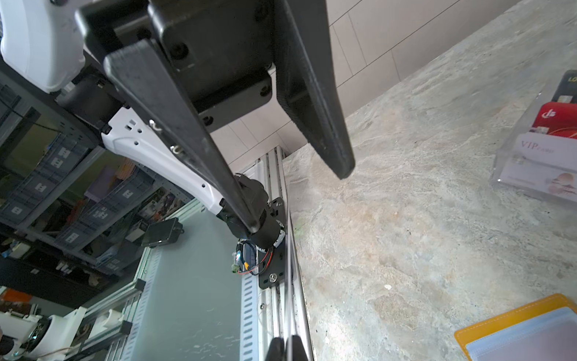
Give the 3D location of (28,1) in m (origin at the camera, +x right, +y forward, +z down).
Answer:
(-0.199, 0.200, -0.127)

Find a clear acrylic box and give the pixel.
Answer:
[570,144]

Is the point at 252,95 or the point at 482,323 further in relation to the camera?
the point at 482,323

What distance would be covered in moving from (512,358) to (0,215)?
3211mm

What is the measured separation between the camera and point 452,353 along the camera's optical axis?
25.5 centimetres

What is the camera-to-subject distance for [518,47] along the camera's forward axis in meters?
0.477

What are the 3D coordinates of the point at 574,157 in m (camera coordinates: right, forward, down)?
(0.308, 0.281, -0.021)

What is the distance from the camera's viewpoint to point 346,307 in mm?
345

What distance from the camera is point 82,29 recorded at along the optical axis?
0.315ft

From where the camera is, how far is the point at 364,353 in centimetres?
29.7

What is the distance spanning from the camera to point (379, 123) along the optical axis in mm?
558

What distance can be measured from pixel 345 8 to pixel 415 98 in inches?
9.46

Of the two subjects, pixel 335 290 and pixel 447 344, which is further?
pixel 335 290

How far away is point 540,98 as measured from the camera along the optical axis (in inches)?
12.82

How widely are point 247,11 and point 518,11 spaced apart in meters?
0.667

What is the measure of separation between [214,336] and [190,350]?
2.47 inches

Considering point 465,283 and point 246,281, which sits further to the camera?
point 246,281

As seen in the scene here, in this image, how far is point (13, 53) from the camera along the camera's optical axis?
23.5cm

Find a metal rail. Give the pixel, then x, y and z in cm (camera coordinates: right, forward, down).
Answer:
[296, 277], at (1.2, 42.3, 16.4)
